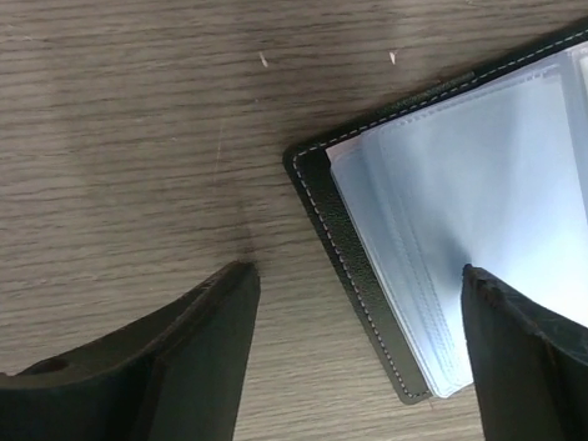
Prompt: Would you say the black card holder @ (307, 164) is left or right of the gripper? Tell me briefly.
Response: Compared with the jaws, the black card holder @ (307, 164) is off to the left.

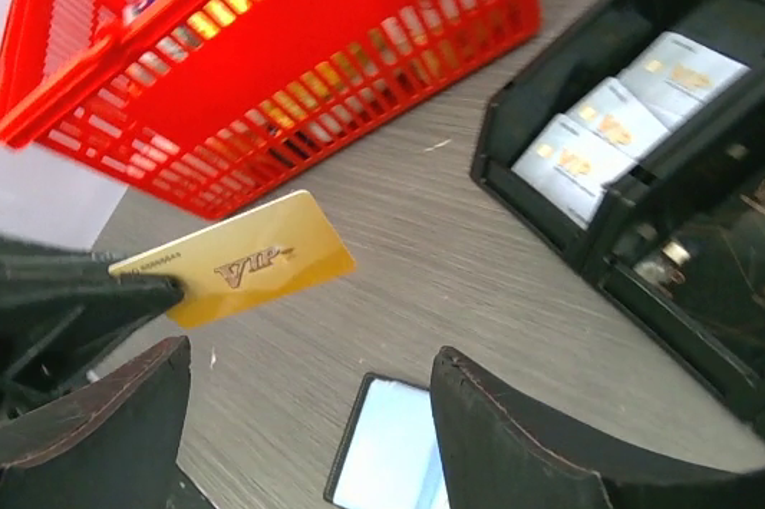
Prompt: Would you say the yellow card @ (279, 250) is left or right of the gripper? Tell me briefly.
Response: Compared with the jaws, the yellow card @ (279, 250) is off to the left.

